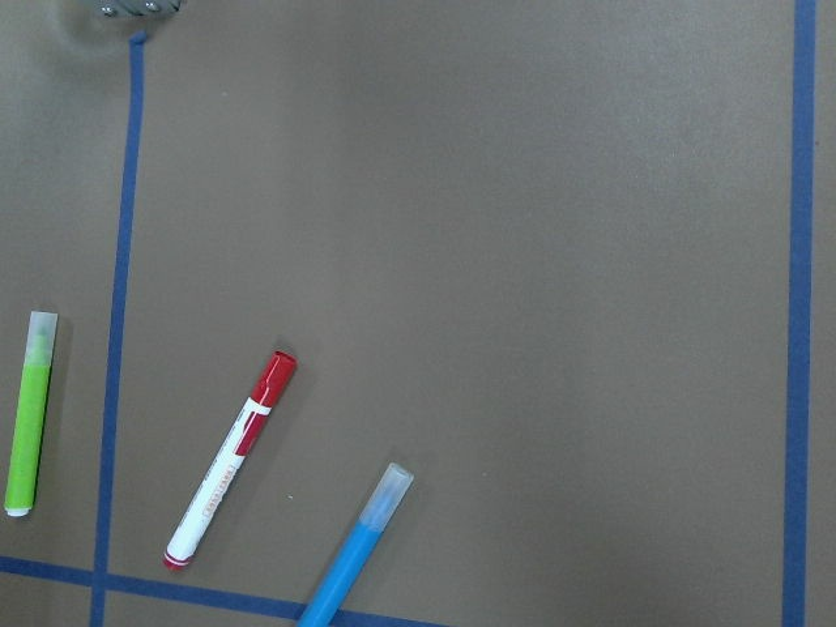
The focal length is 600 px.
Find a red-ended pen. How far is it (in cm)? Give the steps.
Position in the image: (251, 421)
Edges: (170, 568), (287, 354)
Span in pixels = sqrt((287 - 170)**2 + (568 - 354)**2) = 244 px
Physical span ~ 14.5 cm
Distance from the camera = focal length * physical span / span in pixels = 600 * 14.5 / 244 = 35.7 cm
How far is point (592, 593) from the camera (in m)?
0.32
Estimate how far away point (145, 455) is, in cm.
38.1
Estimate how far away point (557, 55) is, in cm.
34.2
